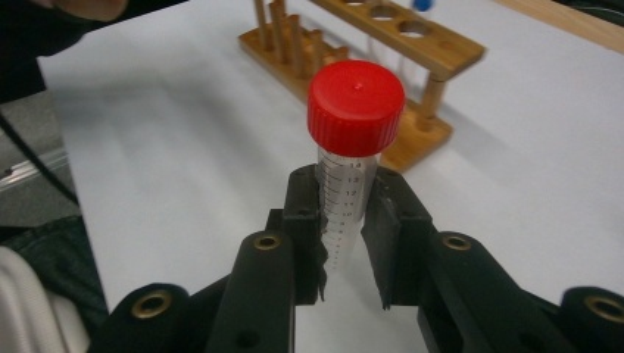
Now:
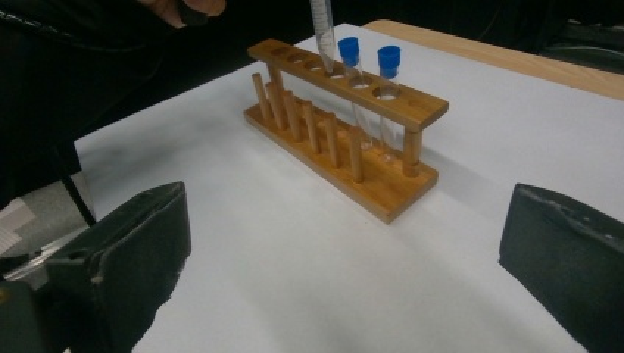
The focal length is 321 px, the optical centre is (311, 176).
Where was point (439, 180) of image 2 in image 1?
[452, 138]
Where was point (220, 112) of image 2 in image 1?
[210, 35]
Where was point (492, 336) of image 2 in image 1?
hidden
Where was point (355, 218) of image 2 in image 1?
hidden
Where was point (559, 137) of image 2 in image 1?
[585, 103]
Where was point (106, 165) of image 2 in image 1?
[77, 84]
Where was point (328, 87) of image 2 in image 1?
[343, 15]
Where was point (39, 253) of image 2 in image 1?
[9, 172]
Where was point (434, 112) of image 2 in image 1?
[470, 58]
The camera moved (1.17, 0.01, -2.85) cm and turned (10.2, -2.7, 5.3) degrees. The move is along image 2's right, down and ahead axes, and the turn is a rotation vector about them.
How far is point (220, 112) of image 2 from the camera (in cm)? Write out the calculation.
Match in image 1: (210, 35)
Lens distortion: small
Without the rotation = (210, 35) rotated by (-10.2, 2.7, -5.3) degrees = (222, 109)
Parallax in y = 109 - 112 = -3 px, too small to triangulate
Depth ≈ 44.3 cm
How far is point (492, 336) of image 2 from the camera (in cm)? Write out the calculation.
Match in image 1: hidden, so can't triangulate
Depth ≈ 19.6 cm
